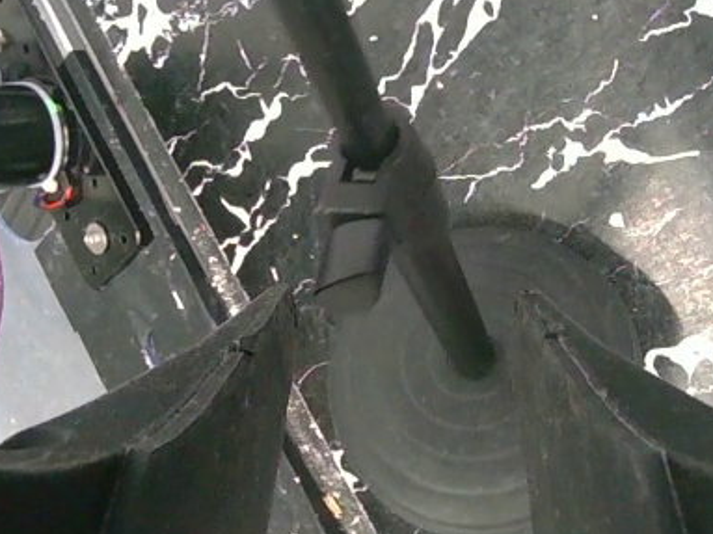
| gripper tip distance to the black stand @ x=438, y=456 | 12 cm |
